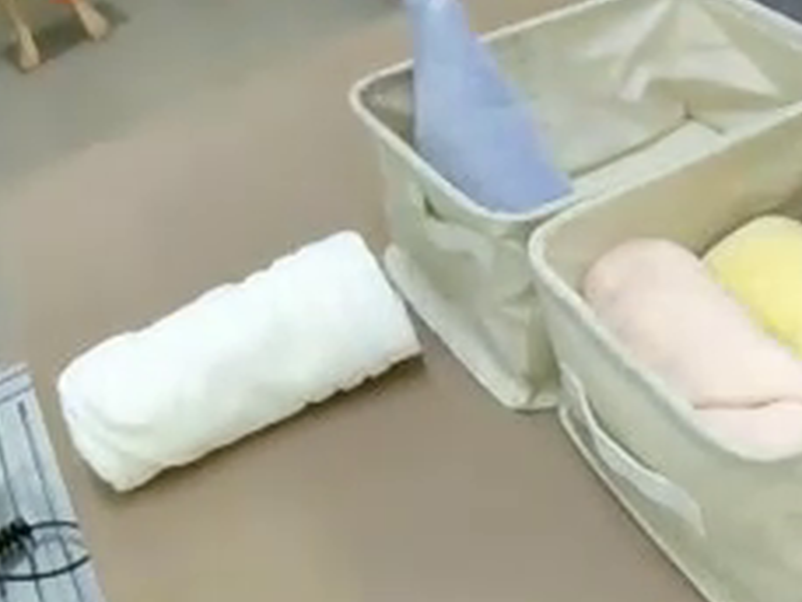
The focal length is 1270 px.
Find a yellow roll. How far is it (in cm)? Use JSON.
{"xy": [779, 267], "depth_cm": 66.5}
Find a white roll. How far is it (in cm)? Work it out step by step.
Position in the image: (309, 327)
Opposite edges: (70, 437), (391, 288)
Size in pixels = √((391 − 70)² + (437 − 288)²) = 354 px
Actual size ≈ 21.2 cm
Depth = focal length × actual size ÷ size in pixels = 1270 × 21.2 ÷ 354 = 76.1 cm
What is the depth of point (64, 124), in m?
3.14
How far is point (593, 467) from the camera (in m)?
0.69
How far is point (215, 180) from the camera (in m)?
1.02
